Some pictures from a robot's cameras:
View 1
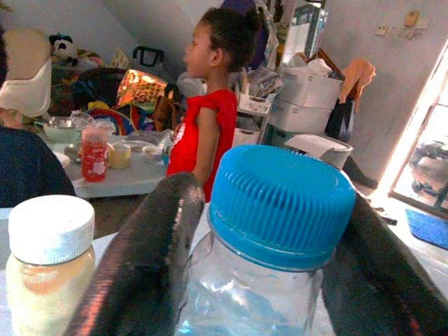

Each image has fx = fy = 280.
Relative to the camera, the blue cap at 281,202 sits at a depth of two inches.
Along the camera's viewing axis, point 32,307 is six inches out.
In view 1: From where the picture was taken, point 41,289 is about six inches away.
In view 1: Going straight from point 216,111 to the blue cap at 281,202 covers thirty inches.
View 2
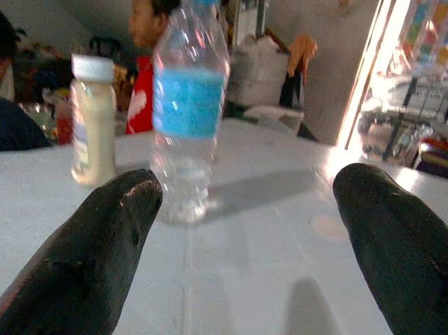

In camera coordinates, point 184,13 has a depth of eight inches.
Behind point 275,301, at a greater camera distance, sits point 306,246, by three inches.
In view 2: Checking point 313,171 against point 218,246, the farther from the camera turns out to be point 313,171.
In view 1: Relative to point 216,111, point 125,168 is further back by ten inches.
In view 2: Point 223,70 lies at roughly nine inches from the camera.
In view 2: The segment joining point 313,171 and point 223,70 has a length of thirteen inches.
